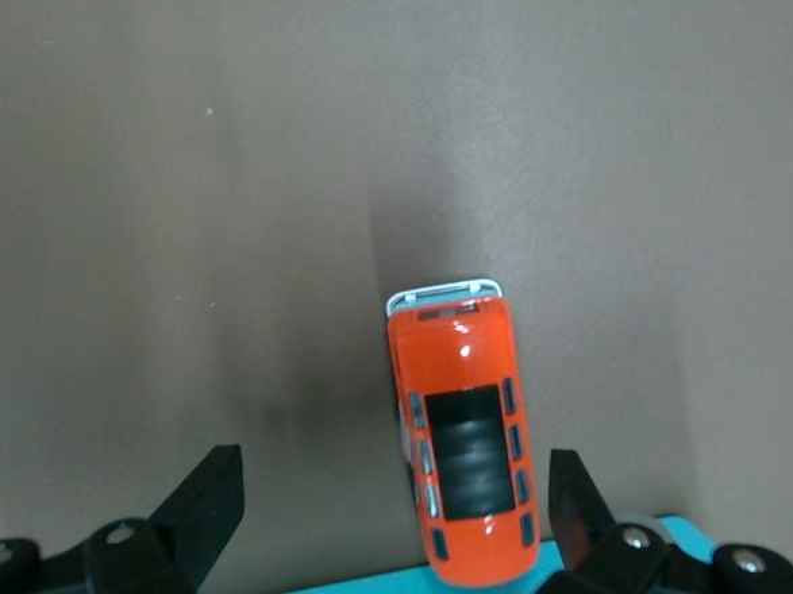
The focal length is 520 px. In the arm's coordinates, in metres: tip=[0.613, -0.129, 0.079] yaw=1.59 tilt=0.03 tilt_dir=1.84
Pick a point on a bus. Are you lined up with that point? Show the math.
Bus: at (464, 452)
Going straight down, the gripper lands at: (403, 422)
Offset right in the picture ≈ 0.023 m
Offset up in the picture ≈ -0.009 m
Picture right, in the arm's axes = (cos(yaw), sin(yaw)) = (cos(1.59), sin(1.59)) = (-0.019, 1.000)
Picture up, in the arm's axes = (-sin(yaw), cos(yaw)) = (-1.000, -0.019)
Move = offset right × picture right + offset up × picture up = 0.023 × (-0.019, 1.000) + (-0.009) × (-1.000, -0.019) = (0.009, 0.023) m
New position = tip + move = (0.613, -0.129) + (0.009, 0.023) = (0.622, -0.106) m
Distance to move = √(0.009² + 0.023²) = 0.025 m
Lined up (within 0.02 m)? 0.025 ≥ 0.02, so no
